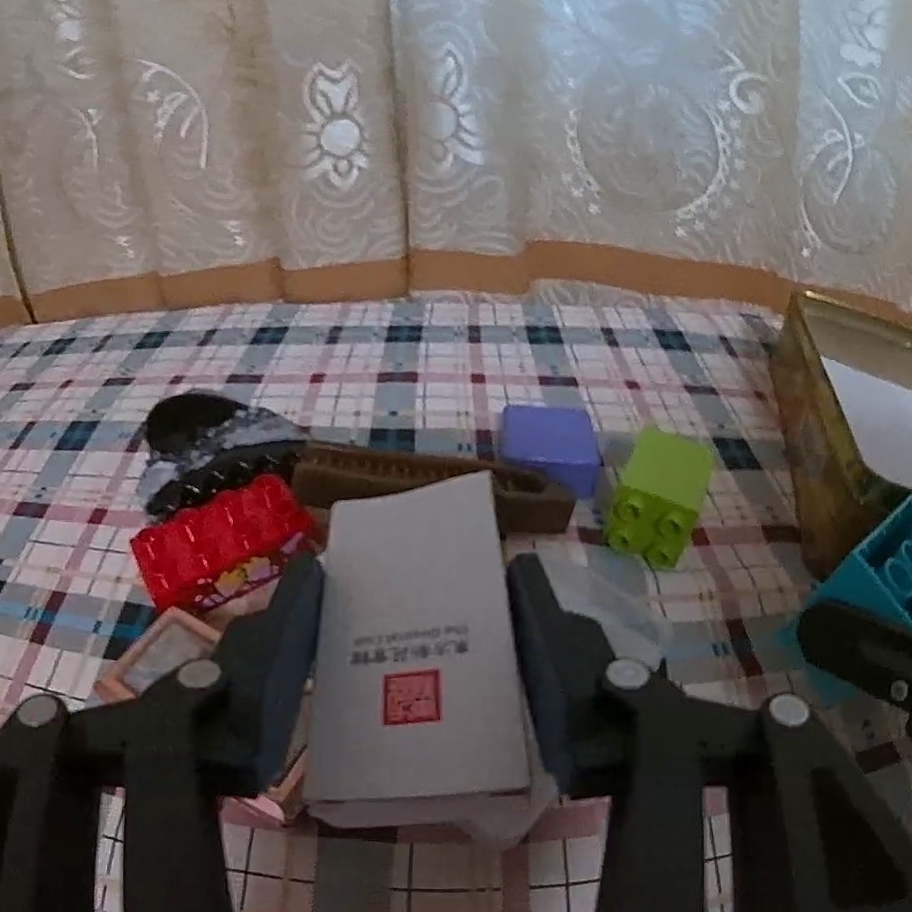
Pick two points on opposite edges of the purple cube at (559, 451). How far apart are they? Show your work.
Real size ≈ 4.2 cm
Edges: (499, 444), (601, 457)
Apparent size = √((601 - 499)² + (457 - 444)²) = 103 px
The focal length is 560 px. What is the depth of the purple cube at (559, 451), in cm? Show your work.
Depth = focal length × real size / apparent size = 560 × 4.2 / 103 = 22.8 cm
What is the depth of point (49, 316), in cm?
38.7
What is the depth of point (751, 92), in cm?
26.0
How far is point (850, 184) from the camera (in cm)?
28.9
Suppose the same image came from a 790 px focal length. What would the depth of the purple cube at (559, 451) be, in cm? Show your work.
Depth = focal length × real size / apparent size = 790 × 4.2 / 103 = 32.2 cm
